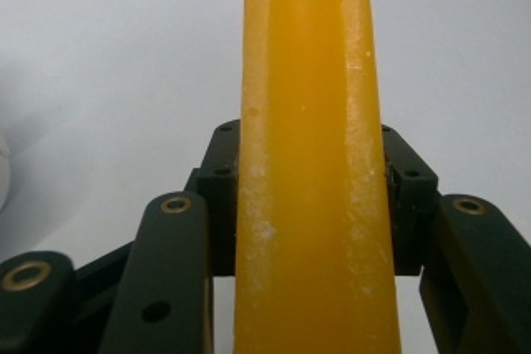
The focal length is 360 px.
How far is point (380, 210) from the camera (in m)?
0.076
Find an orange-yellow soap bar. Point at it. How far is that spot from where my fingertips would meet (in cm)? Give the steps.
Where the fingertips would meet: pixel (309, 182), depth ≈ 11.4 cm
Orange-yellow soap bar: pixel (316, 290), depth ≈ 7.0 cm
Ahead = object depth - fingertip depth = 7.0 - 11.4 = -4.4 cm
Right of the fingertips ≈ -0.2 cm
Down from the fingertips ≈ 1.8 cm
Total distance = sqrt(ahead^2 + right^2 + down^2) = sqrt((-4.4)^2 + (-0.2)^2 + 1.8^2) = 4.8 cm
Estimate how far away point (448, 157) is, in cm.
23.5
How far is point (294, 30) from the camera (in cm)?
8.9
